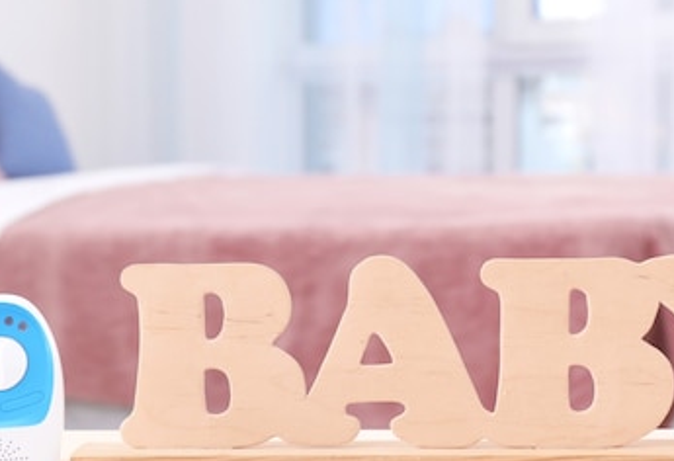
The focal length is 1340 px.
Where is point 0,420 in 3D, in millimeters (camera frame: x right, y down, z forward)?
(-202, 115, 813)

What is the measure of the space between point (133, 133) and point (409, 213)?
227 cm

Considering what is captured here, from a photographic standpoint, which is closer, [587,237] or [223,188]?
[587,237]

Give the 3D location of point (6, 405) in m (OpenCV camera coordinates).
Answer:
(-0.20, 0.11, 0.82)

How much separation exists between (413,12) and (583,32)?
1.67ft

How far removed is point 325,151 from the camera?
424 centimetres

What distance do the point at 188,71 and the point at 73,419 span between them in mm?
2306

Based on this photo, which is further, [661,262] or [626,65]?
[626,65]

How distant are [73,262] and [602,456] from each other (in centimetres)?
138

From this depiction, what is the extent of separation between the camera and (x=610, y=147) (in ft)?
12.5

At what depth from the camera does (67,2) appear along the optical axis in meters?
4.24

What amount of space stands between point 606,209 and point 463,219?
255 mm

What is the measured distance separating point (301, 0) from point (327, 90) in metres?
0.31

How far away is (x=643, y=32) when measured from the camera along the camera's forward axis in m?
3.75

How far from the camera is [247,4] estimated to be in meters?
4.19

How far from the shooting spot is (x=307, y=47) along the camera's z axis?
4259mm

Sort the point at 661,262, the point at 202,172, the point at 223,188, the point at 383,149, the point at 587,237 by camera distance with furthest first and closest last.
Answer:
the point at 383,149, the point at 202,172, the point at 223,188, the point at 587,237, the point at 661,262

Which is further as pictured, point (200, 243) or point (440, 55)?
point (440, 55)

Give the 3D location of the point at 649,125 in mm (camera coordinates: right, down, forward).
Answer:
(884, -295, 3759)

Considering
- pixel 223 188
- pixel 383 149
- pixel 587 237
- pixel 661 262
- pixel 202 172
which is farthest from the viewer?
pixel 383 149

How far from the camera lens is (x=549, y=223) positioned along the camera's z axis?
2.04m

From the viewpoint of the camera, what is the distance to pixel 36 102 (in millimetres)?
3368

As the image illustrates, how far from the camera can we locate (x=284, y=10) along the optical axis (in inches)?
168
